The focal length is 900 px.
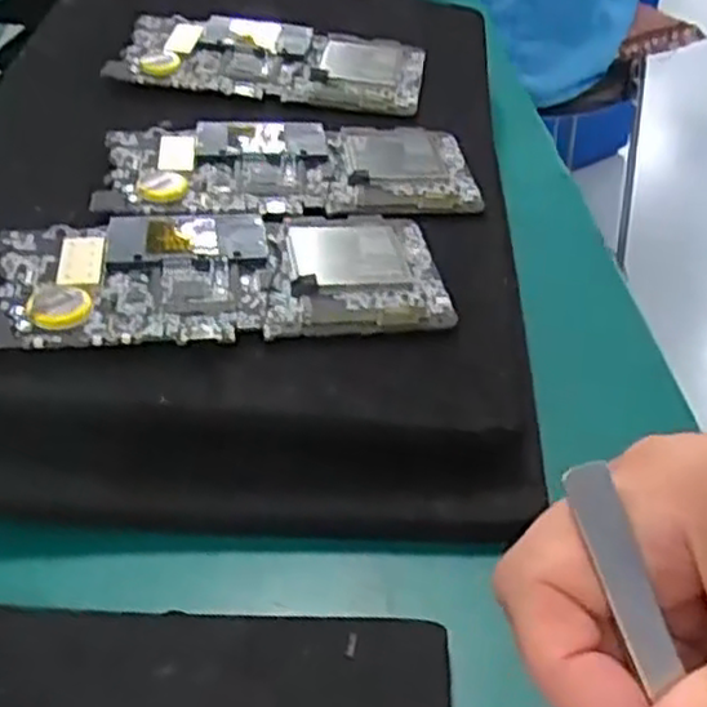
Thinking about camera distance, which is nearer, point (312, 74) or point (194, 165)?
point (194, 165)

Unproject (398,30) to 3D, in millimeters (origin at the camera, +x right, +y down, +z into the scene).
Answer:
(24, -172, 472)

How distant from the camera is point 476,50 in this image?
1.627ft

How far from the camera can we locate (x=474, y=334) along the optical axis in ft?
1.002

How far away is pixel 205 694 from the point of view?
22.7 cm

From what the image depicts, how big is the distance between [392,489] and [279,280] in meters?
0.088

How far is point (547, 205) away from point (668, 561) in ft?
0.820

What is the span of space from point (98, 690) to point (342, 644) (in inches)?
2.46

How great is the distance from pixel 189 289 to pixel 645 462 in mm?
169

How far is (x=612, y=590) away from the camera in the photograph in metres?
0.187

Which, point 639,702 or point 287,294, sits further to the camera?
point 287,294

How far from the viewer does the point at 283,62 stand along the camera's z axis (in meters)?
0.448

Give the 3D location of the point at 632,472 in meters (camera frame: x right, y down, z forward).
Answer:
(0.060, 0.026, 0.194)

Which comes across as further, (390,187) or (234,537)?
(390,187)

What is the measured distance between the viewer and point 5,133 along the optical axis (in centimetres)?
40.0

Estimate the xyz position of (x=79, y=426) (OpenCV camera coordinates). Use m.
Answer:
(-0.083, 0.022, 0.272)

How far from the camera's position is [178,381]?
0.277 meters

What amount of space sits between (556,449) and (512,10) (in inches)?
29.55

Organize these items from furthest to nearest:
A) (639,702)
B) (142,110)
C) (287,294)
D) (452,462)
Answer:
(142,110)
(287,294)
(452,462)
(639,702)

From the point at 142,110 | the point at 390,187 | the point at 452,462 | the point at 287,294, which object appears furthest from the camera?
the point at 142,110

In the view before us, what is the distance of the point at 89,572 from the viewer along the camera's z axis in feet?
0.892

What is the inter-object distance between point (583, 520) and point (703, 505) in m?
0.025

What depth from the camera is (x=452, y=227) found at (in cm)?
35.5
